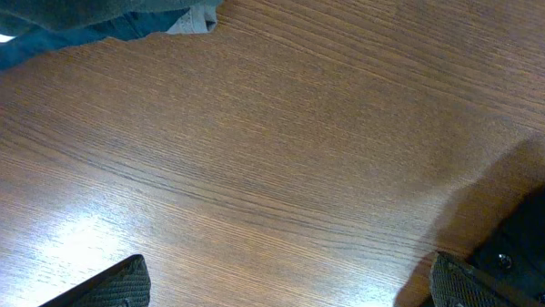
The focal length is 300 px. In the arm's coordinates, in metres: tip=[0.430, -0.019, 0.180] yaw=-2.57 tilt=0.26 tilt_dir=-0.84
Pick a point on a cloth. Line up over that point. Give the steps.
Cloth: at (529, 255)
Spot straight below the gripper: (299, 160)
Offset right in the picture ≈ 0.197 m
Offset up in the picture ≈ -0.071 m
Picture right, in the arm's axes = (cos(yaw), sin(yaw)) = (cos(-2.57), sin(-2.57)) = (-0.841, -0.541)
Picture up, in the arm's axes = (-sin(yaw), cos(yaw)) = (0.541, -0.841)
Move = offset right * picture right + offset up * picture up = 0.197 * (-0.841, -0.541) + (-0.071) * (0.541, -0.841) = (-0.204, -0.047) m
Target = tip + move = (0.430, -0.019) + (-0.204, -0.047) = (0.226, -0.066) m
Distance to move = sqrt((-0.204)^2 + (-0.047)^2) = 0.209 m
Already lined up (within 0.02 m)? 0.209 >= 0.02, so no
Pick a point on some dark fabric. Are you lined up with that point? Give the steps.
Dark fabric: at (134, 25)
Spot straight below the gripper: (299, 160)
Offset right in the picture ≈ -0.119 m
Offset up in the picture ≈ 0.106 m
Picture right, in the arm's axes = (cos(yaw), sin(yaw)) = (cos(-2.57), sin(-2.57)) = (-0.841, -0.541)
Picture up, in the arm's axes = (-sin(yaw), cos(yaw)) = (0.541, -0.841)
Move = offset right * picture right + offset up * picture up = -0.119 * (-0.841, -0.541) + 0.106 * (0.541, -0.841) = (0.157, -0.025) m
Target = tip + move = (0.430, -0.019) + (0.157, -0.025) = (0.587, -0.044) m
Distance to move = sqrt(0.157^2 + (-0.025)^2) = 0.159 m
Lined up (within 0.02 m)? 0.159 >= 0.02, so no
